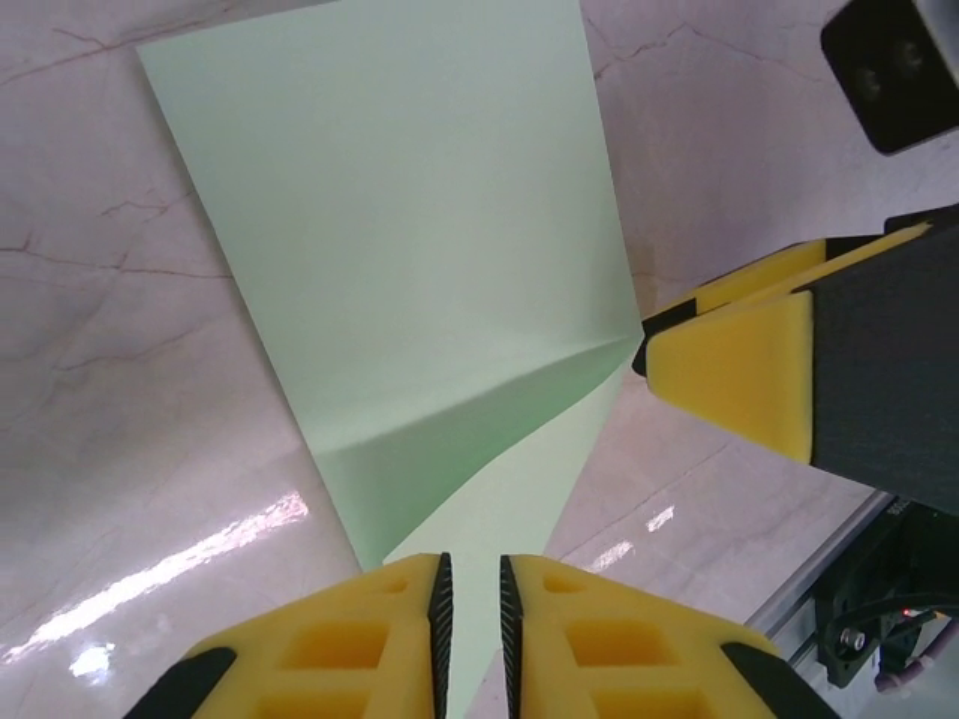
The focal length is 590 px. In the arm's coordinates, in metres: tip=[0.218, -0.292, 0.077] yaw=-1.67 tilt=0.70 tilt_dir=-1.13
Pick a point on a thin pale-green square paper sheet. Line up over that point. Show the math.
Thin pale-green square paper sheet: at (397, 164)
Spot straight below the gripper: (326, 483)
Offset right in the picture ≈ 0.020 m
Offset up in the picture ≈ 0.076 m
Picture right, in the arm's axes = (cos(yaw), sin(yaw)) = (cos(-1.67), sin(-1.67)) = (-0.099, -0.995)
Picture up, in the arm's axes = (-sin(yaw), cos(yaw)) = (0.995, -0.099)
Move = offset right × picture right + offset up × picture up = 0.020 × (-0.099, -0.995) + 0.076 × (0.995, -0.099) = (0.074, -0.027) m
Target = tip + move = (0.218, -0.292) + (0.074, -0.027) = (0.292, -0.319) m
Distance to move = √(0.074² + (-0.027)²) = 0.079 m
Lined up before the move (within 0.02 m)? 0.079 ≥ 0.02, so no
